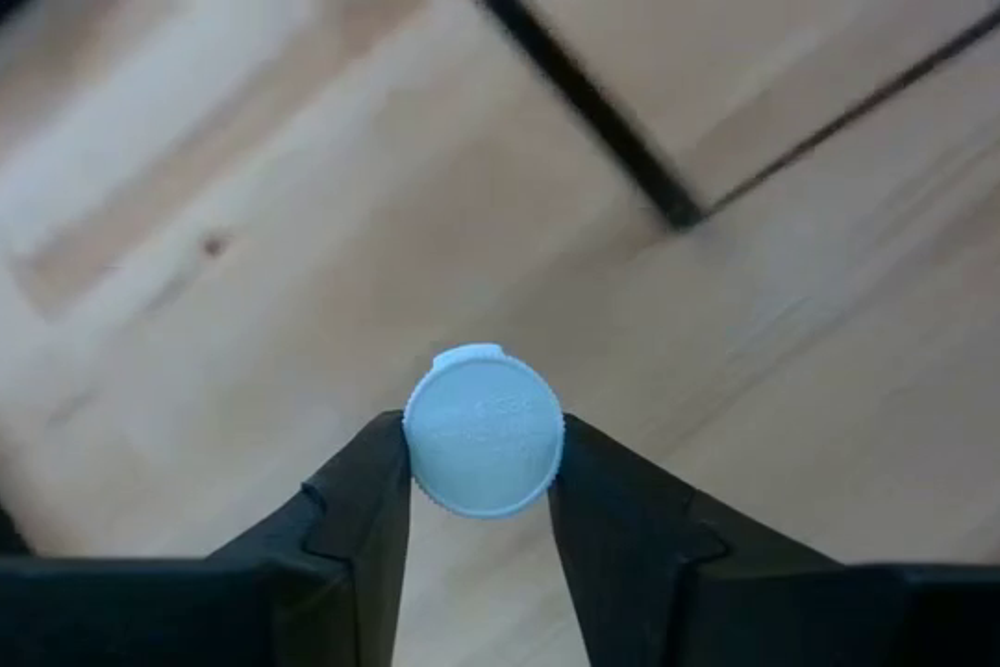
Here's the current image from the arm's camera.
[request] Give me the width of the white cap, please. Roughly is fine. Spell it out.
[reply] one inch
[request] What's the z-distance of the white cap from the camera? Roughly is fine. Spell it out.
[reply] four inches
